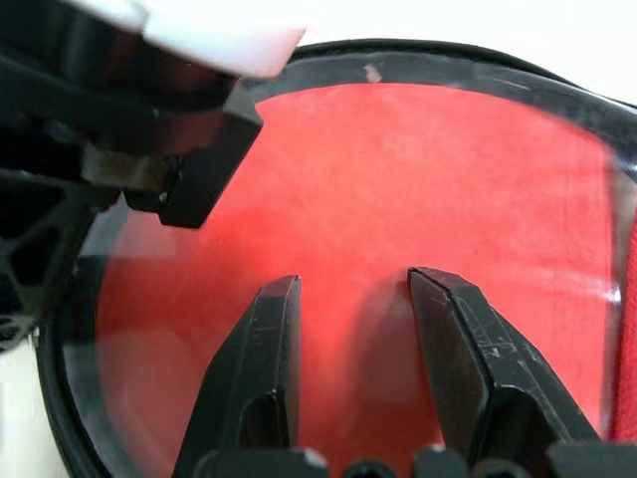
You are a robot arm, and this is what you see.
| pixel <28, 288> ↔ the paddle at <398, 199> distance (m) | 0.10 |
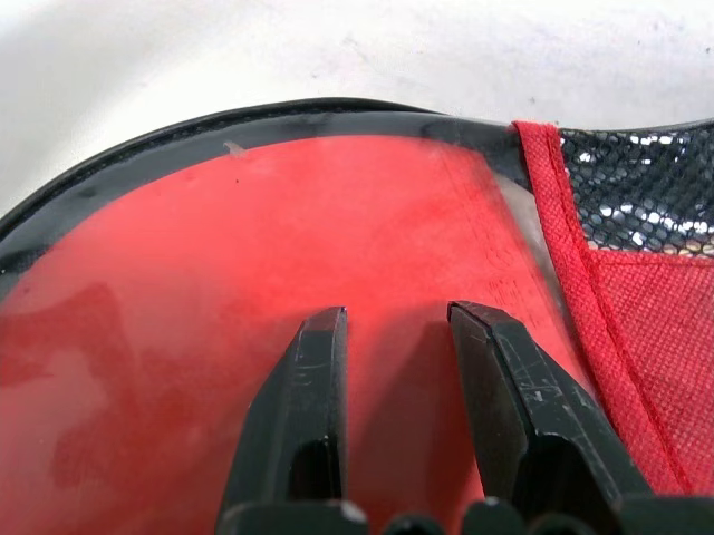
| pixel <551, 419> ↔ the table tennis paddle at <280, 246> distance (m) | 0.08 |
